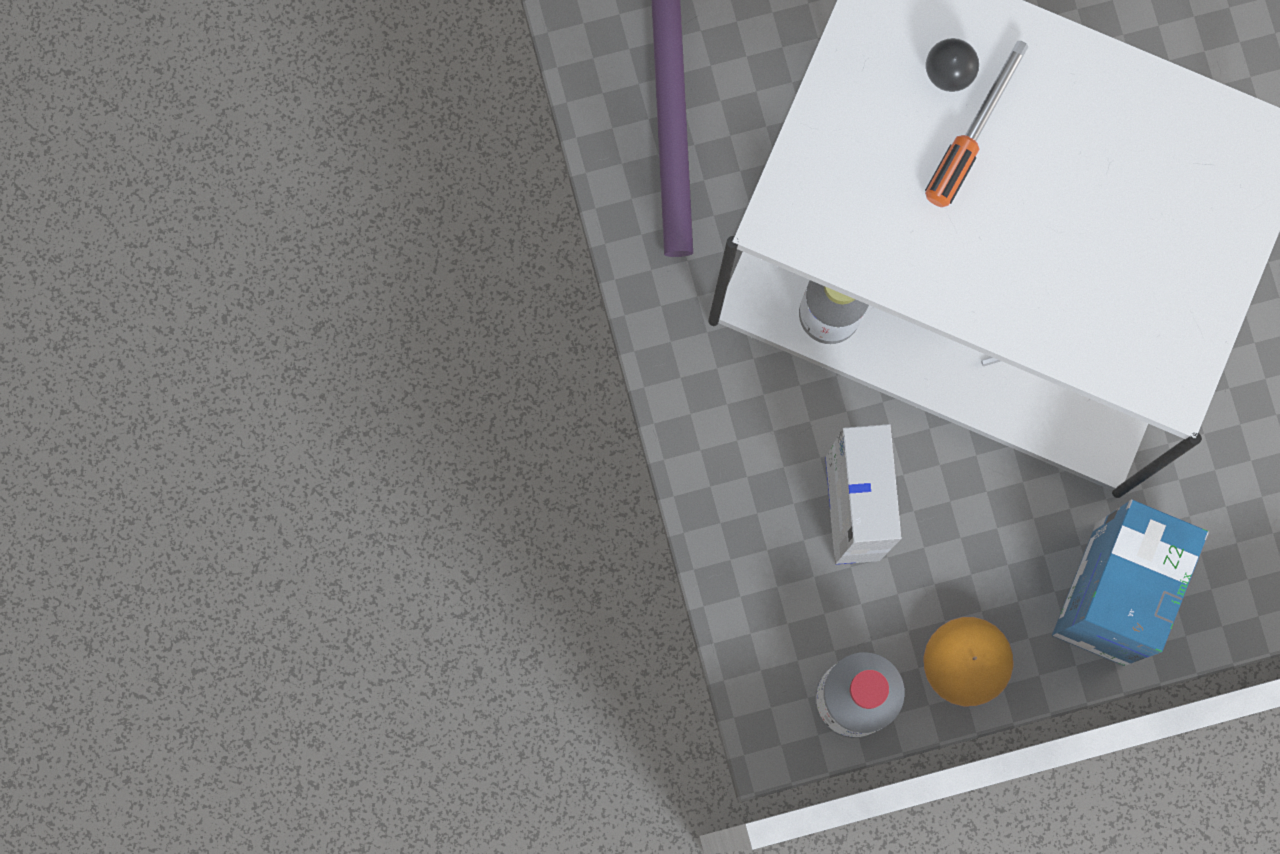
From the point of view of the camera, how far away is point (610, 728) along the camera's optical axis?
315.7cm

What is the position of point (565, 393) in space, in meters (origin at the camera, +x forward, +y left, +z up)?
(3.210, 0.081, 0.037)

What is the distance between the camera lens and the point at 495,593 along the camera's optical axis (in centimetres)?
317.7

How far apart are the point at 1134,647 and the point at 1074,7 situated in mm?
578

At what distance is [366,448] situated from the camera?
3197mm

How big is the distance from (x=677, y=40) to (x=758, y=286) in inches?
8.78

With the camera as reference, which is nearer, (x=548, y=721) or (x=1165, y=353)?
(x=1165, y=353)

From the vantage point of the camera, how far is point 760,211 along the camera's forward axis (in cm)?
218.3

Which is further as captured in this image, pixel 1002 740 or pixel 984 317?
pixel 1002 740

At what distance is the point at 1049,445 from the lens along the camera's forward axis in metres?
2.468

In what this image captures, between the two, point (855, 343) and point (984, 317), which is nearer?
point (984, 317)

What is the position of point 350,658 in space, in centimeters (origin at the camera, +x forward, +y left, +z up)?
(316.3, 31.2, -24.9)

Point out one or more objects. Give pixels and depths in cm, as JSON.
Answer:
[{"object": "ball", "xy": [952, 65], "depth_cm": 216.2}]

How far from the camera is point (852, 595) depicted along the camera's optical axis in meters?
2.463

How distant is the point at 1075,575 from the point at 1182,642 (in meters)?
0.105

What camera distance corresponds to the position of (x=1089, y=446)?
8.099ft

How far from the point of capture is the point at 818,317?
239.0cm

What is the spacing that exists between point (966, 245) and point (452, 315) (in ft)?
3.711
